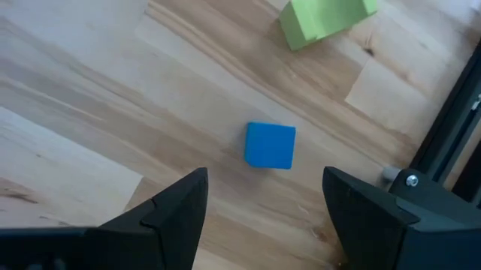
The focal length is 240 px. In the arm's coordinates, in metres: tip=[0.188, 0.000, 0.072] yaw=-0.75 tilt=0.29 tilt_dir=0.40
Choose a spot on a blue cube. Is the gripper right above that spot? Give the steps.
Blue cube: at (270, 146)
Going straight down, the gripper lands at: (248, 154)
Offset right in the picture ~ 0.015 m
Offset up in the picture ~ 0.006 m
Picture right, in the arm's axes = (cos(yaw), sin(yaw)) = (cos(-0.75), sin(-0.75)) = (0.732, -0.682)
Picture up, in the arm's axes = (-sin(yaw), cos(yaw)) = (0.682, 0.732)
Move = offset right * picture right + offset up * picture up = 0.015 * (0.732, -0.682) + 0.006 * (0.682, 0.732) = (0.015, -0.006) m
Goal = tip + move = (0.188, 0.000) + (0.015, -0.006) = (0.203, -0.006) m
Distance to move = sqrt(0.015**2 + (-0.006)**2) = 0.016 m
Lined up (within 0.02 m)? 0.016 < 0.02, so yes
